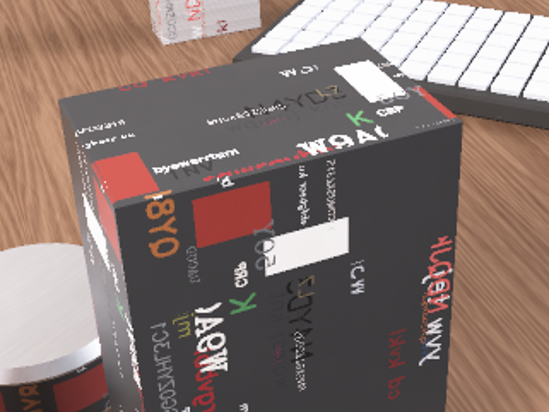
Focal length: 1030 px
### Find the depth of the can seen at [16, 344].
0.386 meters.

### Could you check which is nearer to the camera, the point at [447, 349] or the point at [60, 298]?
The point at [447, 349].

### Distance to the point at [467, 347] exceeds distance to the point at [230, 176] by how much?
0.175 meters.

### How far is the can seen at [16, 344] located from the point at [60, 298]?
0.029 meters.

